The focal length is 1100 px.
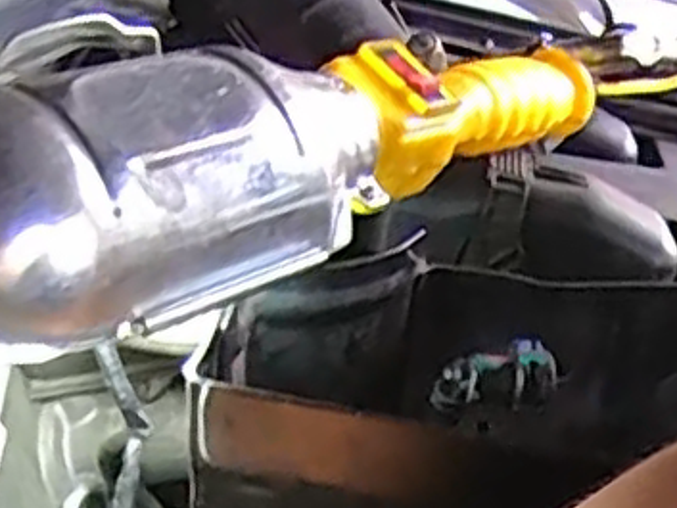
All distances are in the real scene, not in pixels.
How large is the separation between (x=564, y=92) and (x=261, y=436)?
0.782 feet

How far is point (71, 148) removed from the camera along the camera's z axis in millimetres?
270

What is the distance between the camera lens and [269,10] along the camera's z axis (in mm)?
556

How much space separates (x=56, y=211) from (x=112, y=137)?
0.027 m

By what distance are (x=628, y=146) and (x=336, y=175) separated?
29.0 cm

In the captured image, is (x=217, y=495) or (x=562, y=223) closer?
(x=217, y=495)

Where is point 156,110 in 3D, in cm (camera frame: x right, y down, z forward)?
(-4.9, -3.9, 29.4)

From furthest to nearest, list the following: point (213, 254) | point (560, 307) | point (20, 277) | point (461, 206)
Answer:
point (461, 206), point (560, 307), point (213, 254), point (20, 277)

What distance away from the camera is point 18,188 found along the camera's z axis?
0.263m

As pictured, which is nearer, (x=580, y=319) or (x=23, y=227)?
(x=23, y=227)

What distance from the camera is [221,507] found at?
31.8 centimetres

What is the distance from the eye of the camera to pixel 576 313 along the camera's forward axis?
399 mm

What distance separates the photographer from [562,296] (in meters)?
0.395

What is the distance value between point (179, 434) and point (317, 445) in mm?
206

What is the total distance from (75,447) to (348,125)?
196 mm

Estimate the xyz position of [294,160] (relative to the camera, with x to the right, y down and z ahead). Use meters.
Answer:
(-0.013, -0.028, 0.322)

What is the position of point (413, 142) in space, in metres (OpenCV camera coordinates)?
(0.025, -0.038, 0.375)

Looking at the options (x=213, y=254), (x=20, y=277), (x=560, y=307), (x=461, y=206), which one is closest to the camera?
(x=20, y=277)

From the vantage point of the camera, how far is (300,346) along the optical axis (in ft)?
1.190

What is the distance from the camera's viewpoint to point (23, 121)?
0.271 m

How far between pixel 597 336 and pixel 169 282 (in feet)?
0.594

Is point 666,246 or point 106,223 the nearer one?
point 106,223

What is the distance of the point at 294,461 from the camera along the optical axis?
0.294 meters
